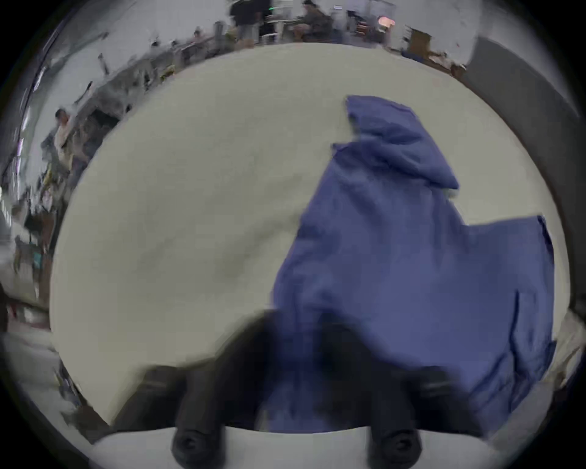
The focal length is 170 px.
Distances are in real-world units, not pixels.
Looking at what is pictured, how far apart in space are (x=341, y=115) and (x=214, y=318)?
26.1 centimetres

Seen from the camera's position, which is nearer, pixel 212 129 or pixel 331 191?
pixel 331 191

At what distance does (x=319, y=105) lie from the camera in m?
0.201

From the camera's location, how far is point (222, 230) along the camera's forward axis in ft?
0.460

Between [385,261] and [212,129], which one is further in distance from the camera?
[212,129]

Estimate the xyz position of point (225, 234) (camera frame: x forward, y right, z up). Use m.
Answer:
(0.138, -0.056, 0.000)

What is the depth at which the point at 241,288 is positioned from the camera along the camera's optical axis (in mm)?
125

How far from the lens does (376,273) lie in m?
0.122

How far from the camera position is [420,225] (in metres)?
0.128

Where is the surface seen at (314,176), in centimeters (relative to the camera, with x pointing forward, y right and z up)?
(15.6, 2.0, 5.4)

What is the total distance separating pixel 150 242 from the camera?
0.144m

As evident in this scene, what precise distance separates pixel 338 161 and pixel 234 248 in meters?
0.131

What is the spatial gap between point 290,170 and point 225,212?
0.071 meters

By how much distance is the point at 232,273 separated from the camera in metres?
0.128

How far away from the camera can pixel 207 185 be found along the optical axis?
0.160 meters

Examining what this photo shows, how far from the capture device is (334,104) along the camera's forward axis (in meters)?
0.199

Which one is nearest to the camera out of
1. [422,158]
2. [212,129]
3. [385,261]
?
[385,261]

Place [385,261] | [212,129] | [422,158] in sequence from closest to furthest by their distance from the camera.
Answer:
[385,261] < [422,158] < [212,129]

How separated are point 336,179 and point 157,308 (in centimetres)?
21.2

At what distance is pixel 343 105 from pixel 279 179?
16.3 cm

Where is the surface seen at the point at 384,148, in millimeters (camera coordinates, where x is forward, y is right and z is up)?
(155, 98, 93)

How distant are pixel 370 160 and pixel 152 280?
9.90 inches

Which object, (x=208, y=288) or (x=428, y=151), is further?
(x=428, y=151)
